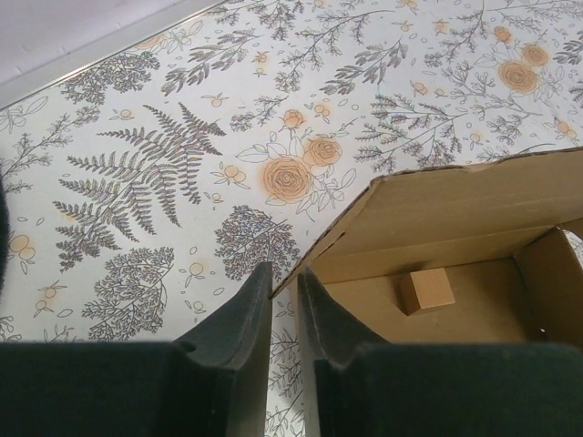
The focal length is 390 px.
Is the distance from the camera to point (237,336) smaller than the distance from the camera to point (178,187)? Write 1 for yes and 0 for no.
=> 1
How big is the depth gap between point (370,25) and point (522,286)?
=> 98 mm more distance.
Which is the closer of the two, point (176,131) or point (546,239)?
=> Point (546,239) is closer.
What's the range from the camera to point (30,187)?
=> The depth is 283 mm.
